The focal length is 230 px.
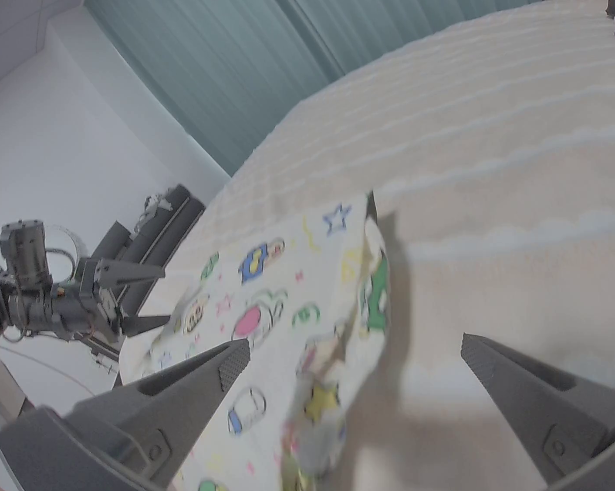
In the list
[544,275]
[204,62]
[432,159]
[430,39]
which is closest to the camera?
[544,275]

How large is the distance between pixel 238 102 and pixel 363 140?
179.2 cm

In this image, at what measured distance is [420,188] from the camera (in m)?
0.17

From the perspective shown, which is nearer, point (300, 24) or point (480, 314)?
point (480, 314)

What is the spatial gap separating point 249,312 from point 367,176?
0.18m

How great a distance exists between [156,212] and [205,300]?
202.5 centimetres

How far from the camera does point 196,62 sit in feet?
4.62

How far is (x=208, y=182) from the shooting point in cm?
219.9

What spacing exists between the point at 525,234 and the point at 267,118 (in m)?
1.93

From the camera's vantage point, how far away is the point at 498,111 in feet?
0.51

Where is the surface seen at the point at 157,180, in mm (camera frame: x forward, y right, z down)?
(2070, -1548, -620)

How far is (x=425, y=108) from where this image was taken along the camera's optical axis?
0.25 m

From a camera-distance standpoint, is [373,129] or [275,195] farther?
[275,195]

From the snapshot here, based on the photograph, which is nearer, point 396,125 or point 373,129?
point 396,125

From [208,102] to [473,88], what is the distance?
2108 millimetres

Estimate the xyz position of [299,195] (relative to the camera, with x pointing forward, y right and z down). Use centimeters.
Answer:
(31.5, -1.3, -6.9)

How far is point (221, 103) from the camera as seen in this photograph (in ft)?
5.48

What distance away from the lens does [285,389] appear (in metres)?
0.10

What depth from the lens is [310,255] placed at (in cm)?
16.2

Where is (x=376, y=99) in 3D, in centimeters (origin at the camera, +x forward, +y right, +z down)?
(40.0, 13.6, -30.6)

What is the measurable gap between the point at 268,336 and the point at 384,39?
5.047 feet

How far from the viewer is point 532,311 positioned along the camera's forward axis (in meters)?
0.07

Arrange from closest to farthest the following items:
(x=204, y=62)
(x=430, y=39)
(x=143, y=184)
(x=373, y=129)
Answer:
(x=373, y=129) < (x=430, y=39) < (x=204, y=62) < (x=143, y=184)
